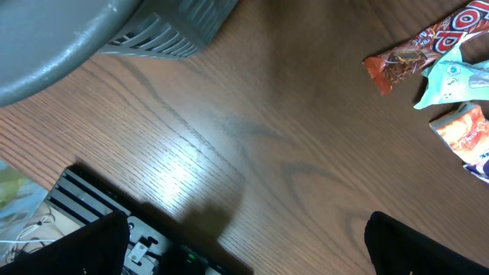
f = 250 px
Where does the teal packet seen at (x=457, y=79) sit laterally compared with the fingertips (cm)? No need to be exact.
right by 24 centimetres
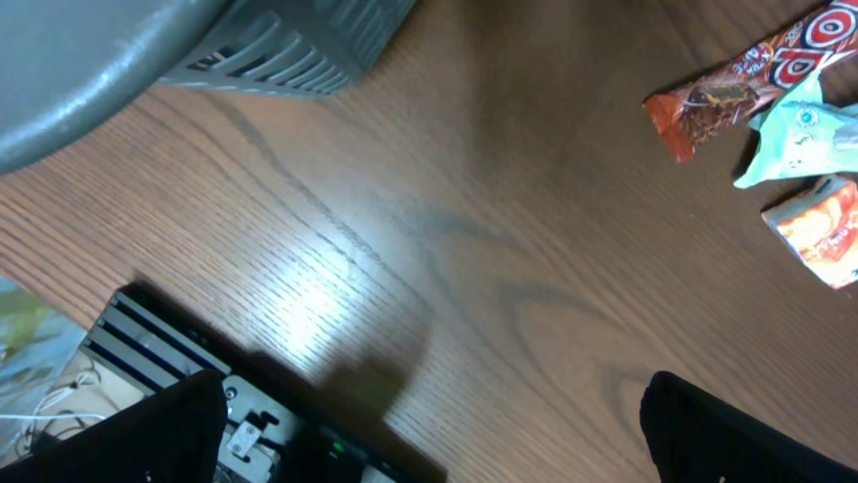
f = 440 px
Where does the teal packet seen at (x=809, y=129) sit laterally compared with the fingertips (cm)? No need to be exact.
right by 24 centimetres
